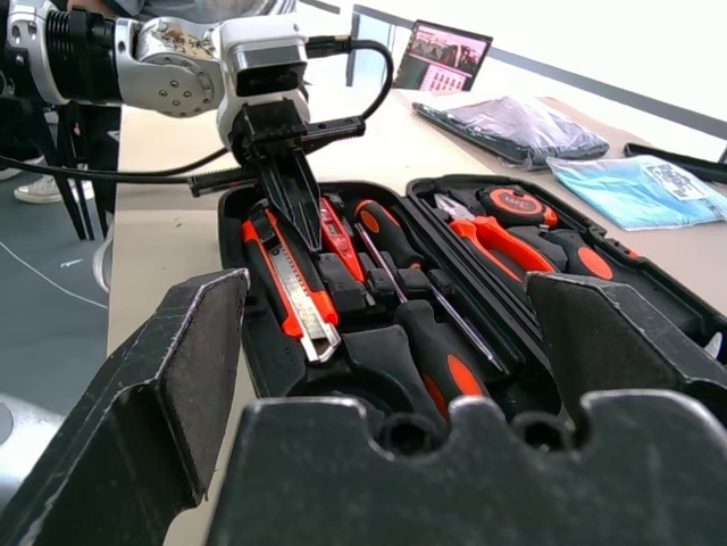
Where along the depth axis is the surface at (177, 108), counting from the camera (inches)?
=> 12.9
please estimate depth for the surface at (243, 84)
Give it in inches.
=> 9.8
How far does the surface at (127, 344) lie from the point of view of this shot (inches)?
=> 2.5
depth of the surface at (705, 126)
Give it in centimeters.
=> 76.7
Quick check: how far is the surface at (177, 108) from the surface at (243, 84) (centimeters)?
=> 10.6
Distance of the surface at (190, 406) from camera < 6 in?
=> Yes
